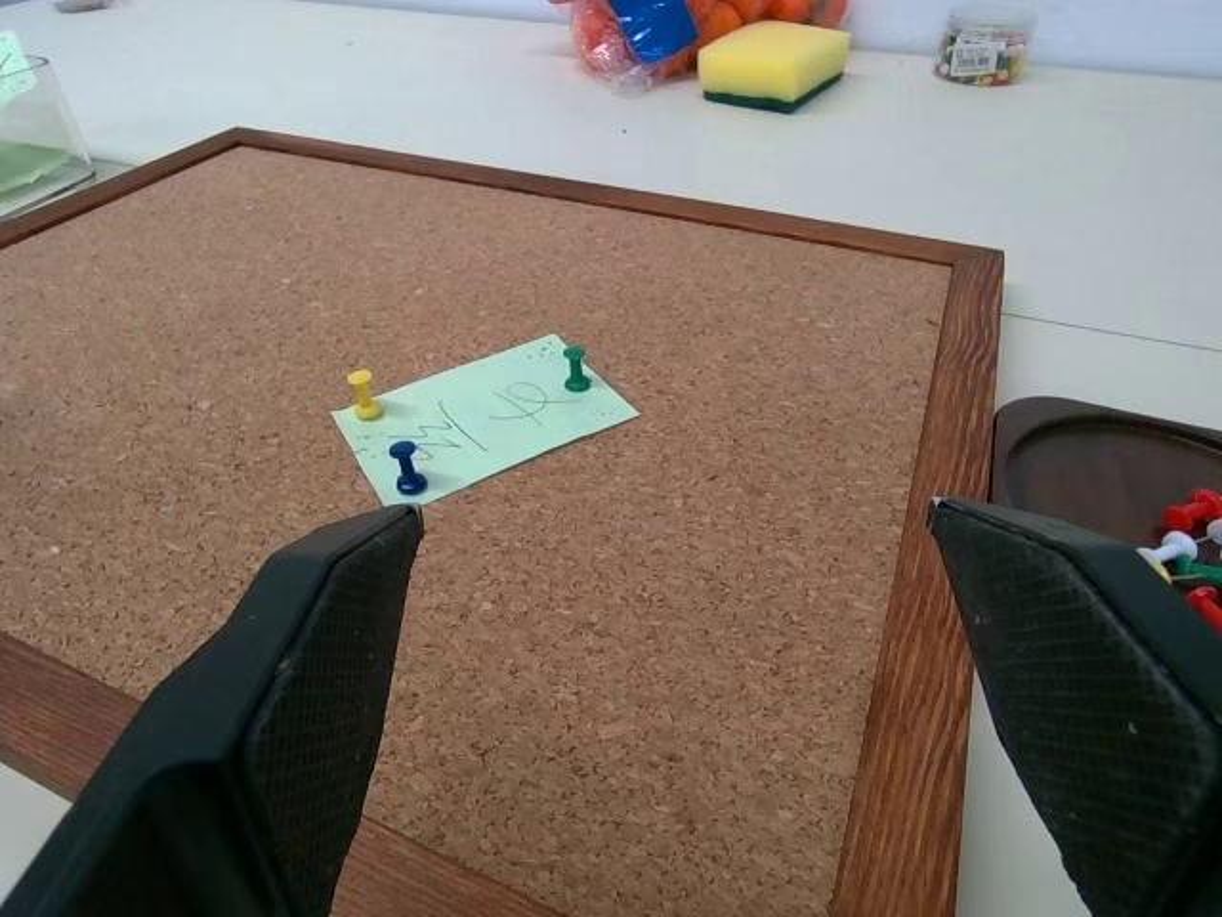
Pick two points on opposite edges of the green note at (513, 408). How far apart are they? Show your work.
Actual size ≈ 7.4 cm
Edge pixels: (359, 465), (599, 377)
Size in the image = √((599 - 359)² + (465 - 377)²) = 256 px
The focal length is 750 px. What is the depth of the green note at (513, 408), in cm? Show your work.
Depth = focal length × actual size / size in the image = 750 × 7.4 / 256 = 21.7 cm
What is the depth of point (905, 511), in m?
0.185
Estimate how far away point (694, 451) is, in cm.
20.2
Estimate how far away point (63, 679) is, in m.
0.152
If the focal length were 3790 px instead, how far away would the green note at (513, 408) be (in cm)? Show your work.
Depth = focal length × actual size / size in the image = 3790 × 7.4 / 256 = 109.6 cm
